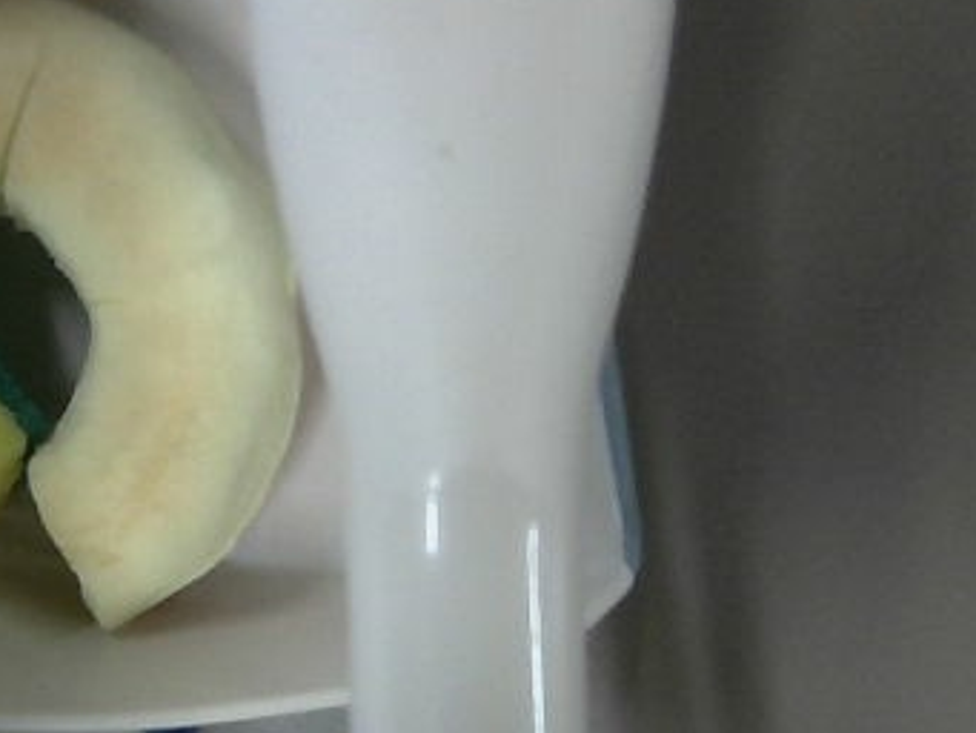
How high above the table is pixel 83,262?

33 mm

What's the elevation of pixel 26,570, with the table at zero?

23 mm

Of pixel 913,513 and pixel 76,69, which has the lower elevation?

Pixel 913,513

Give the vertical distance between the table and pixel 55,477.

33 mm

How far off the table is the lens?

228 mm

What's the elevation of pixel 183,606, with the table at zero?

24 mm

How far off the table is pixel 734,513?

0 mm

